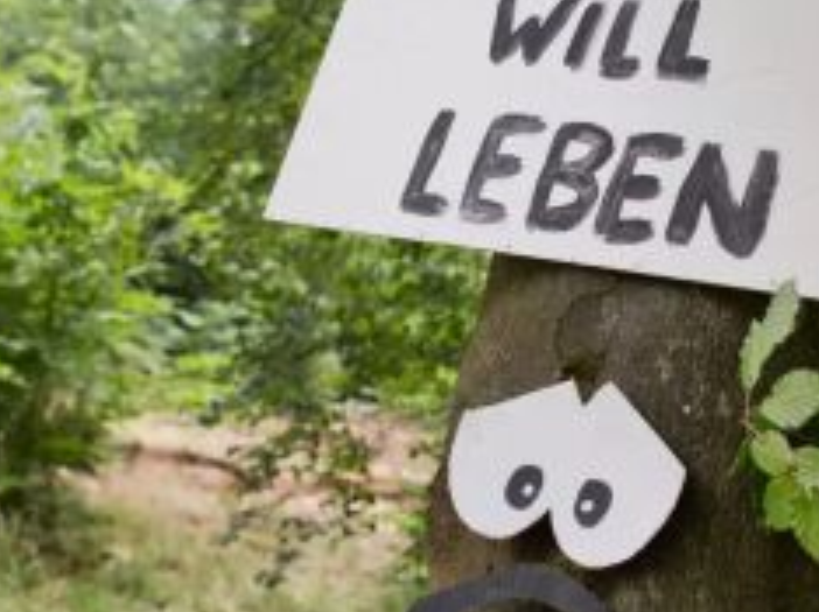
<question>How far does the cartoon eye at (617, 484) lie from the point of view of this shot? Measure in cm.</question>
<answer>179.7 centimeters</answer>
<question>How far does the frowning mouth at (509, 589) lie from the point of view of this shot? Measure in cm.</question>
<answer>181.5 centimeters</answer>
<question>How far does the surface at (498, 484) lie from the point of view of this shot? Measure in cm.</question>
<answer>187.0 centimeters</answer>
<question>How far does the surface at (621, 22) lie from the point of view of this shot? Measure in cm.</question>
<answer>204.1 centimeters</answer>
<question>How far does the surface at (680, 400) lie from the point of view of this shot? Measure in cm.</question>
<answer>183.2 centimeters</answer>
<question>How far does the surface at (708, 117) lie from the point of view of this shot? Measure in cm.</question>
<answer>196.3 centimeters</answer>
